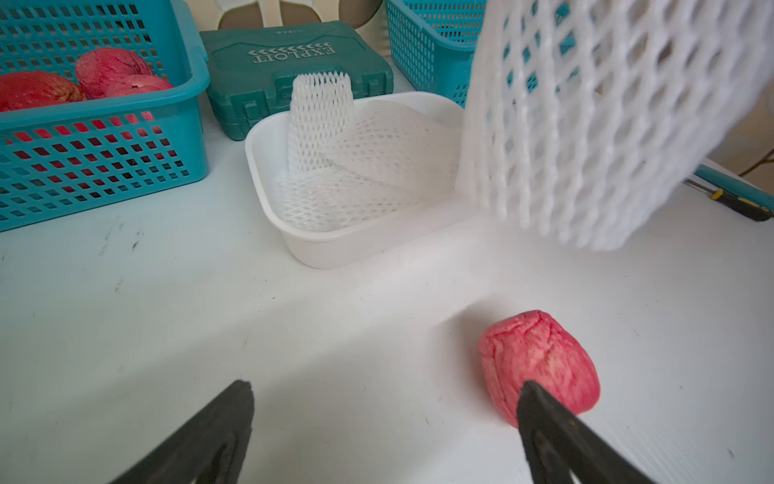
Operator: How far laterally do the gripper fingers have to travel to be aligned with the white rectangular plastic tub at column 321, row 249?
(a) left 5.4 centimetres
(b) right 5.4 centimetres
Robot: a
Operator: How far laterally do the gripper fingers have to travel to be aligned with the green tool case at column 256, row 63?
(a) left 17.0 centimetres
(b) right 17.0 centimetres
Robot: a
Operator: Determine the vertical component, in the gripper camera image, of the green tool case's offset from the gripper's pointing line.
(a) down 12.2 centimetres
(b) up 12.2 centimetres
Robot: b
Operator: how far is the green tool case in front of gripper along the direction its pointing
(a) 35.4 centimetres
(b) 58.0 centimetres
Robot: a
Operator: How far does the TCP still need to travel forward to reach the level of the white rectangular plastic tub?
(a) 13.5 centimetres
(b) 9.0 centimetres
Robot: a
